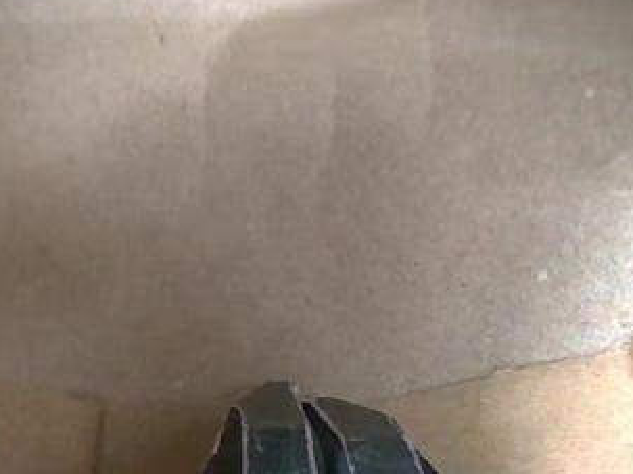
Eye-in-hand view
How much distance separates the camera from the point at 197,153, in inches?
approx. 4.9 inches

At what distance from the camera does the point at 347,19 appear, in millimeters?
approx. 142 millimeters

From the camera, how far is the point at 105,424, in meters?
approx. 0.098 meters

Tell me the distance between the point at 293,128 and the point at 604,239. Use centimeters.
approx. 4.8 centimeters

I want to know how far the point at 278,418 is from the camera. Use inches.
approx. 3.1 inches

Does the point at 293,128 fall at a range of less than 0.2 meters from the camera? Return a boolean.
true

